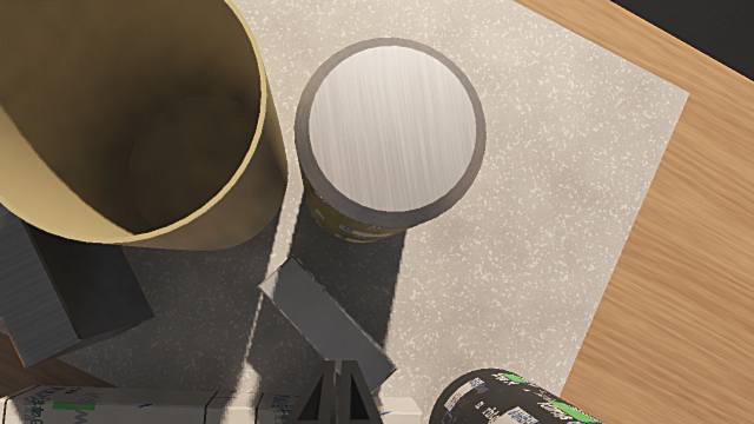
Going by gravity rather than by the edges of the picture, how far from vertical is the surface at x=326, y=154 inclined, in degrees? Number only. 90
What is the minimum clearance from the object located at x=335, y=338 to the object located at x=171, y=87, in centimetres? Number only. 1.9
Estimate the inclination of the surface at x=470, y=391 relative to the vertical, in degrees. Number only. 0
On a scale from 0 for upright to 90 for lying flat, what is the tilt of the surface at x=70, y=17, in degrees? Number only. 0
